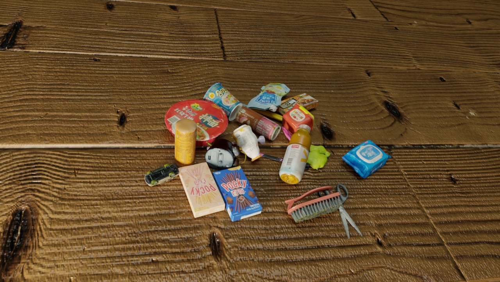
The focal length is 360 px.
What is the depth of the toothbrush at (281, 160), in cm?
109.9
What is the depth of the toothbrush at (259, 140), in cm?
111.8
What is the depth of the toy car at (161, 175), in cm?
97.6
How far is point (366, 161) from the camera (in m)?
1.11
